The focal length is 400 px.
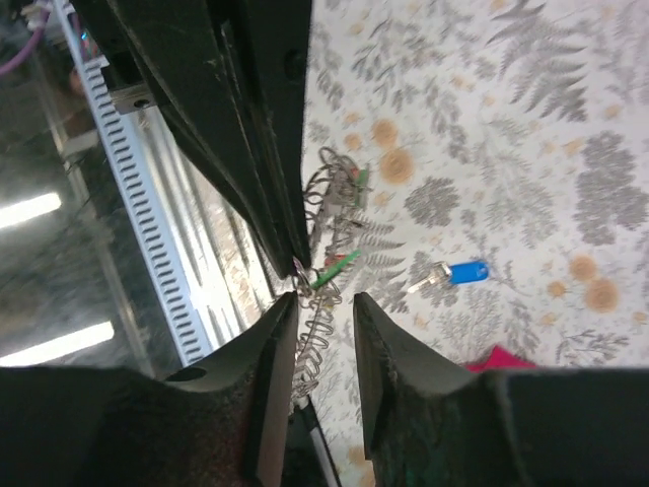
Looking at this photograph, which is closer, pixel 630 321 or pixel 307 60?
pixel 307 60

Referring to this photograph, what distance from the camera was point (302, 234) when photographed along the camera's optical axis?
0.151 metres

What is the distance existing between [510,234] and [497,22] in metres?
0.240

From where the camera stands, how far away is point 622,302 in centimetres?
46.6

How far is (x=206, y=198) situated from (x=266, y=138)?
0.360 m

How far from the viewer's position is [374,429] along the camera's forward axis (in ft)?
0.280

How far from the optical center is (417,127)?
45.4cm

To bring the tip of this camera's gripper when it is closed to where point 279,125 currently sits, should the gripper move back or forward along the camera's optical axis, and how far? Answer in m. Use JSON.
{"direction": "back", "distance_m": 0.025}

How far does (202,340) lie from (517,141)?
1.439ft

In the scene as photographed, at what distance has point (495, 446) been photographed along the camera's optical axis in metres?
0.033

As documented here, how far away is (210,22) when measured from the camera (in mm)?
99

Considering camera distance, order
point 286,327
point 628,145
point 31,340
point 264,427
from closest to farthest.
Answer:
point 264,427 < point 286,327 < point 628,145 < point 31,340

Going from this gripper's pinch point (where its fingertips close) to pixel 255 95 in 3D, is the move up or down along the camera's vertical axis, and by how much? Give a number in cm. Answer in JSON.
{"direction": "up", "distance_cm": 6.4}

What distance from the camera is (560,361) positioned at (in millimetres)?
473

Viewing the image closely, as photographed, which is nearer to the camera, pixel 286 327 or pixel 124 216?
pixel 286 327

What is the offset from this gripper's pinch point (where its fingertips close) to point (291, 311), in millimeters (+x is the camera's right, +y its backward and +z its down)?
(-11, 26, 1)

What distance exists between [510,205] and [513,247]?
4.9 centimetres

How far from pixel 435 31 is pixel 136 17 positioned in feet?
1.428

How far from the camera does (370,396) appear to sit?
95 millimetres

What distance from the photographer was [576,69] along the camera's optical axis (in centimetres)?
44.5

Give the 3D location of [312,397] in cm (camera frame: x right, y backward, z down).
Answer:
(-1.9, -48.5, 18.3)

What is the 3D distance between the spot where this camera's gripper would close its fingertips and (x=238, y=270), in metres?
0.339

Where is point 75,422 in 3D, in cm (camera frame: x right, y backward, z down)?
(-2.0, -3.1, 1.4)

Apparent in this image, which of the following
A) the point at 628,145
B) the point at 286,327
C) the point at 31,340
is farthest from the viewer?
the point at 31,340

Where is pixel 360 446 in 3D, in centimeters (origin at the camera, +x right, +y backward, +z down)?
(4.0, -48.7, 24.5)

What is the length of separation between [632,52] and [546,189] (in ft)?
0.583
